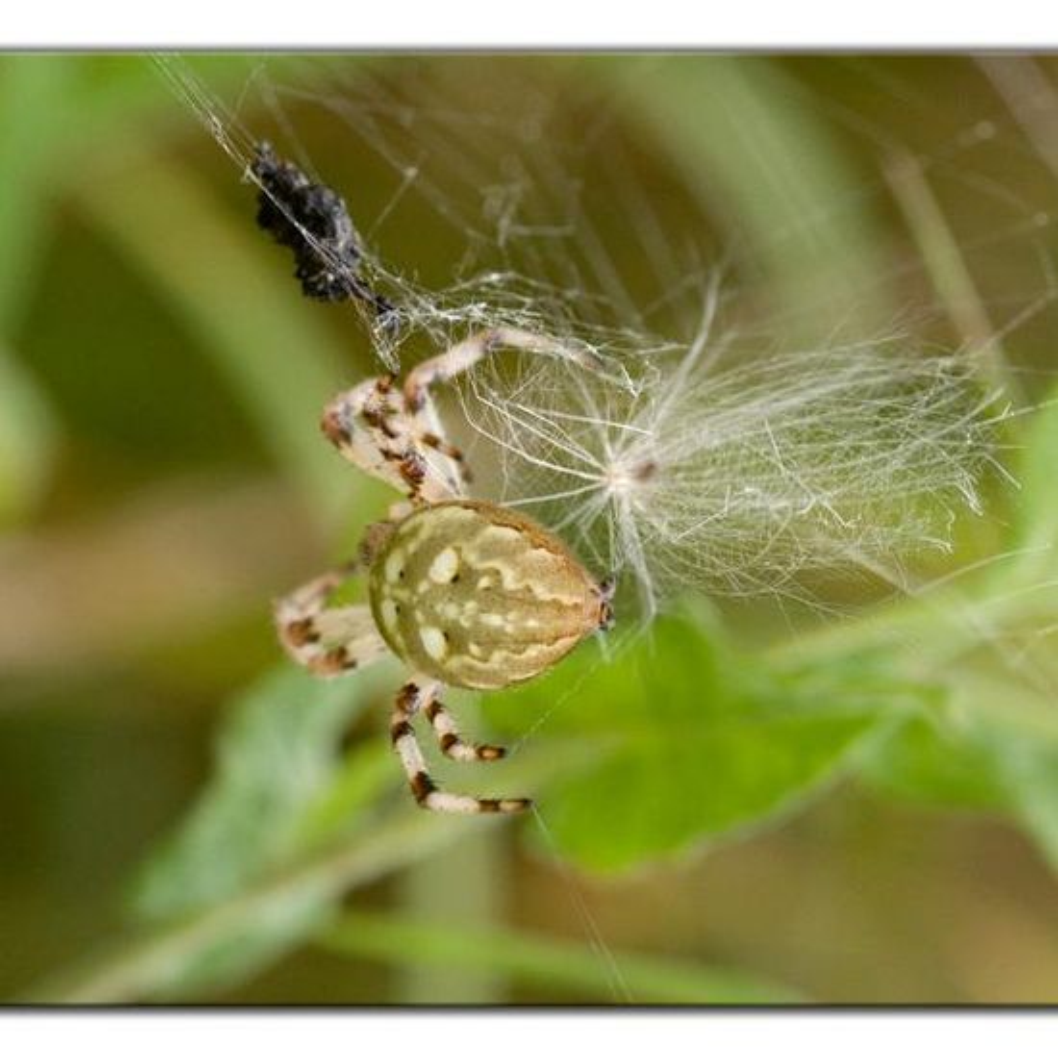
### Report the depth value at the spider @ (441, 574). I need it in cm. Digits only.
9.3

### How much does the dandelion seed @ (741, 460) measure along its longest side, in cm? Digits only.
1.9

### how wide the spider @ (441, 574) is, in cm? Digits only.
1.2

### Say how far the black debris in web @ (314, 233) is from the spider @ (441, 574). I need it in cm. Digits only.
1.3

